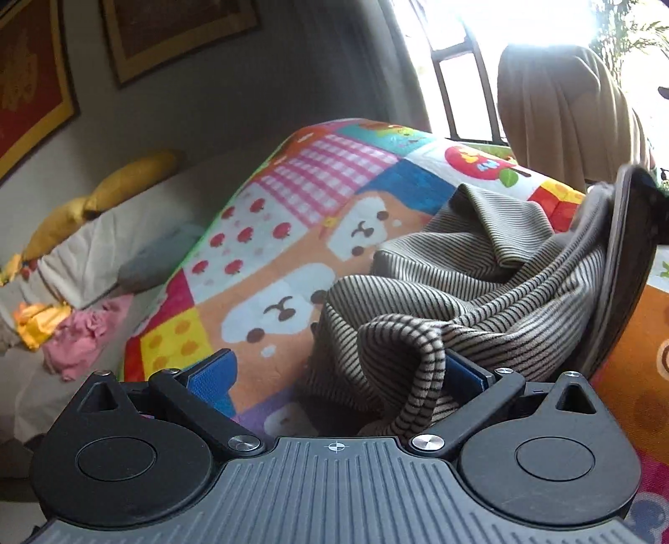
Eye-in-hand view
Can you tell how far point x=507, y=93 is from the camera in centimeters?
85.8 cm
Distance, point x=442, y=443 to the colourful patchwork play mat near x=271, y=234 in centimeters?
44.3 cm
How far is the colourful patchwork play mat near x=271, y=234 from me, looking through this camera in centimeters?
47.4 cm
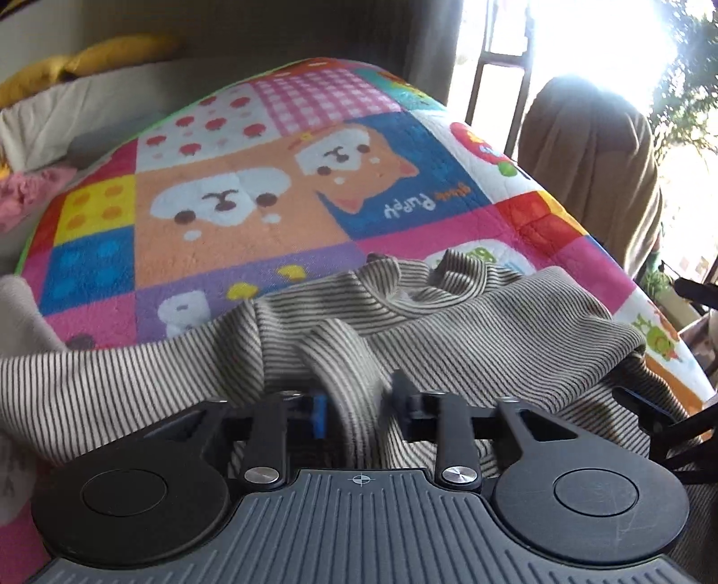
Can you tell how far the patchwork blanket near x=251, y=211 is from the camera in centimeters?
31.9 cm
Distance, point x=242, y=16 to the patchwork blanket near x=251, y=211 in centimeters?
115.3 cm
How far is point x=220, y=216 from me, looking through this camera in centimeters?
30.5 cm
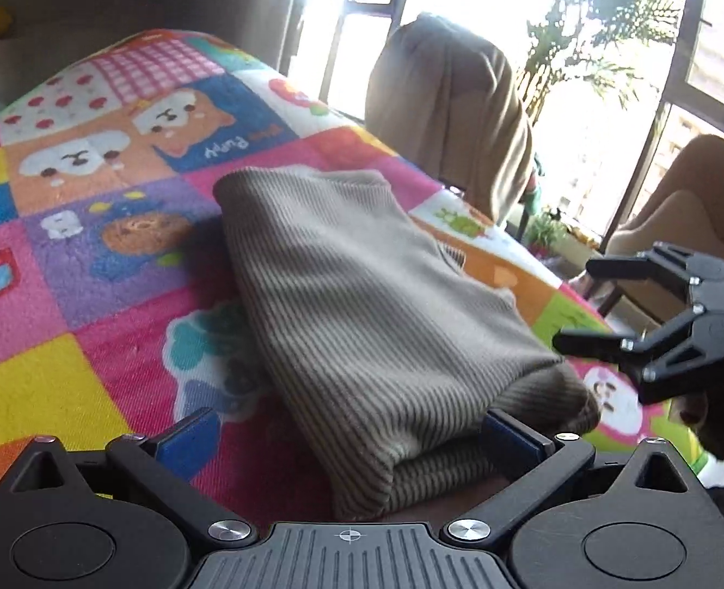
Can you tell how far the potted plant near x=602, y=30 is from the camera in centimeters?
141.7 cm
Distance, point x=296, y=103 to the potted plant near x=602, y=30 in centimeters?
179.8 cm
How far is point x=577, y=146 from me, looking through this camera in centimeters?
185.8 cm
